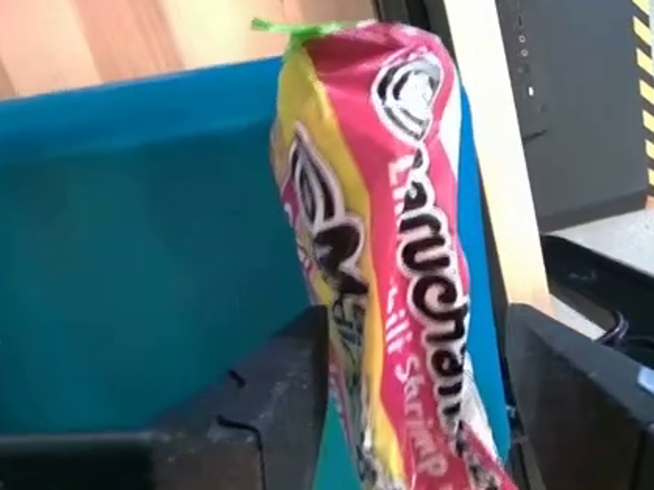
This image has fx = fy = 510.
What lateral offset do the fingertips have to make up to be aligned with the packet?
left by 1.2 cm
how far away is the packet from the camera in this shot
7.6 cm
